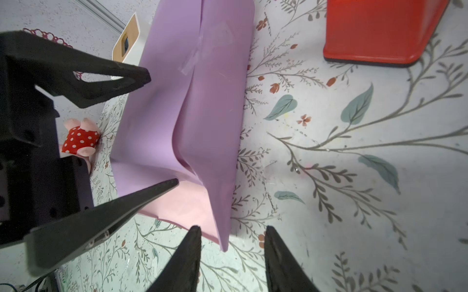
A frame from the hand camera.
Would the lilac paper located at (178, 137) remain out ahead of the end effector after it moves 30 millimeters forward? Answer yes or no.
Answer:
yes
Which vertical way does the arm shift, in its camera's picture, to aim straight at the lilac paper?
Answer:
up
Find the left/right offset of the lilac paper relative to the tips of the gripper.
Answer:
left by 43 millimeters
